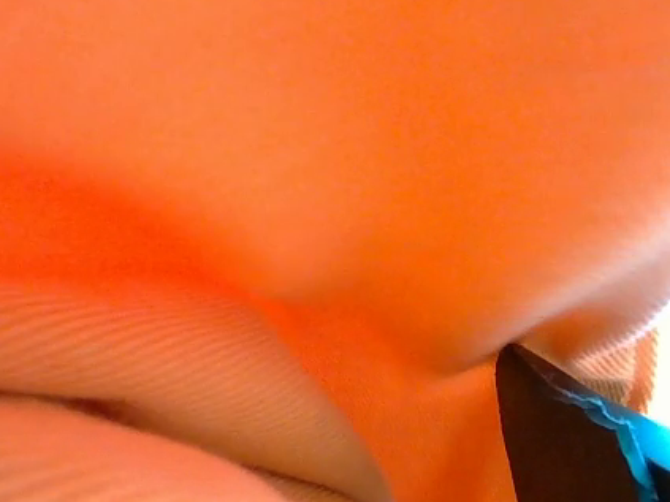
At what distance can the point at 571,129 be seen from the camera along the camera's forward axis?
109 mm

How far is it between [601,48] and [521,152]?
21 mm

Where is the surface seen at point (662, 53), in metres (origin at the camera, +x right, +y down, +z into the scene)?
(0.056, -0.034, 0.105)

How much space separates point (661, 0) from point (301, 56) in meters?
0.059

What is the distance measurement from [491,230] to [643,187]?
29 millimetres

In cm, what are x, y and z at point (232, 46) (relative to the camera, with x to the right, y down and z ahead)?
(-1.6, -3.1, 9.6)

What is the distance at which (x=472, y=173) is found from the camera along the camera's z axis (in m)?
0.112

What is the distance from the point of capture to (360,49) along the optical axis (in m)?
0.100

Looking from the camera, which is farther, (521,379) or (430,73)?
(521,379)

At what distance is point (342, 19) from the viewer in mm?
97

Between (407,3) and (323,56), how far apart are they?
0.015 metres

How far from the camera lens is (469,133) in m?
0.108

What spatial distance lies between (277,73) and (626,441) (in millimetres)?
76

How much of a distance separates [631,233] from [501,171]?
31 millimetres

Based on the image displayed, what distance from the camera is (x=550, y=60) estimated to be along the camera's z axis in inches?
4.09

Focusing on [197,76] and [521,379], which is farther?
[521,379]

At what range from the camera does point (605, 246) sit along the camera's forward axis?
0.120 m

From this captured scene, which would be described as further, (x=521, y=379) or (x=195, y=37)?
(x=521, y=379)

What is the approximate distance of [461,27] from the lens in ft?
0.331

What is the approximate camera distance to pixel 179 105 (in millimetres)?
99

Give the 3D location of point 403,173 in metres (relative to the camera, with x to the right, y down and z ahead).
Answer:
(0.012, -0.014, 0.111)
